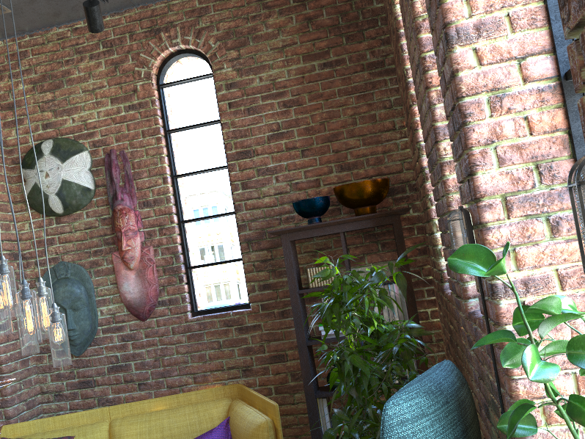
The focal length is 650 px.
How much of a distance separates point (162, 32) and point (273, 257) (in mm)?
1655

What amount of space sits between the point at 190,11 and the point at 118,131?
92 centimetres

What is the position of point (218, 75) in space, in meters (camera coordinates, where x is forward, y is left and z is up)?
(4.18, 0.48, 0.94)

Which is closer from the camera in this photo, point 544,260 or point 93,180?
point 544,260

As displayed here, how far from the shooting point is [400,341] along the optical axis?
2730mm

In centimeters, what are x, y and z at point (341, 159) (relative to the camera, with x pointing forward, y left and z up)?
(405, -31, 37)

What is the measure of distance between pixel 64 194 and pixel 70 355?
5.78 ft

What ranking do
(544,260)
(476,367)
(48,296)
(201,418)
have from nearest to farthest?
(544,260), (476,367), (48,296), (201,418)

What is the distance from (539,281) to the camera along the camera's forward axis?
164cm

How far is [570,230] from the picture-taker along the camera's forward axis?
163cm

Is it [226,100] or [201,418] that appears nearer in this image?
[201,418]

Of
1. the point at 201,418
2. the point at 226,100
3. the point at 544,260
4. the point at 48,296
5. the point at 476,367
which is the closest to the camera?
the point at 544,260

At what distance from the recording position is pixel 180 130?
4327 mm

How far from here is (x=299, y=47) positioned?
4.11m

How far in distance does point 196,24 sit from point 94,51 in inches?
28.8

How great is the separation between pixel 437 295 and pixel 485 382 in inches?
64.6

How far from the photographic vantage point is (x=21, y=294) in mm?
2577

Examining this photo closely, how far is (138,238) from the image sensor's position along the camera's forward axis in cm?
416

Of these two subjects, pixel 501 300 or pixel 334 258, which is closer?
pixel 501 300

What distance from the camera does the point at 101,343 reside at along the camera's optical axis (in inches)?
167

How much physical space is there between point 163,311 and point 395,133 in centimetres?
186

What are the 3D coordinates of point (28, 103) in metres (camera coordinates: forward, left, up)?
(4.36, 1.82, 0.80)

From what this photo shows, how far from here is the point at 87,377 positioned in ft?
13.9
